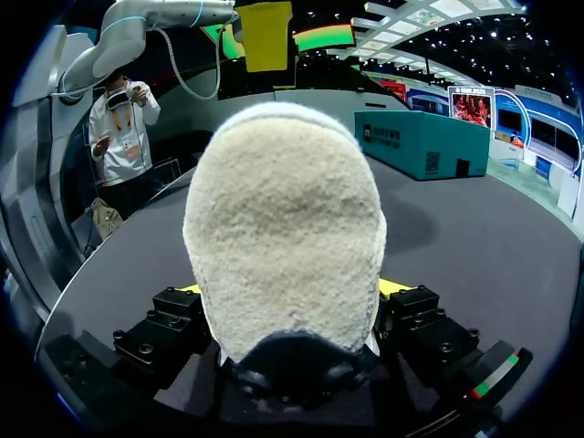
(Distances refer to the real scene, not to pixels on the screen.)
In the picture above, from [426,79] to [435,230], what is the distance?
603.1 cm

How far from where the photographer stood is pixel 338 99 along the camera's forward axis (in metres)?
2.235

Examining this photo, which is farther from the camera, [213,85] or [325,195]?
[213,85]

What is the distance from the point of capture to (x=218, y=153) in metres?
0.048

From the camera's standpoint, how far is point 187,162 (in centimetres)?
230.0

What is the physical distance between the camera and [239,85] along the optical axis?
209.3cm

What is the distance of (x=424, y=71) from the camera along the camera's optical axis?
344.2cm

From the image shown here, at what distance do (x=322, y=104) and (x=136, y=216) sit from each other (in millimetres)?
2476

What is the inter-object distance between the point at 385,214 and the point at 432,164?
0.209 meters

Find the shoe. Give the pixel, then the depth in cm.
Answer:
(284,220), 4.9 cm

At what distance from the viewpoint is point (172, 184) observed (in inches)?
19.99

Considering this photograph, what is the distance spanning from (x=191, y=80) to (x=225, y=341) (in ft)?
9.863

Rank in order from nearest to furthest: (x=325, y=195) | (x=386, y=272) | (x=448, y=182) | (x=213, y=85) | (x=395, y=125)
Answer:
(x=325, y=195) < (x=386, y=272) < (x=448, y=182) < (x=395, y=125) < (x=213, y=85)

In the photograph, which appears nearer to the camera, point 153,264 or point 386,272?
point 386,272

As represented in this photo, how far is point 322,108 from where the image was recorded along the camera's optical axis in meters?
2.264

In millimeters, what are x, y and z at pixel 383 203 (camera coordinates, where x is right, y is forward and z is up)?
(126, 260, 9)

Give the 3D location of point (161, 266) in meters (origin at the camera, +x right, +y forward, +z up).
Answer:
(-0.152, 0.174, -0.065)

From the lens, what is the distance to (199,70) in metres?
1.922
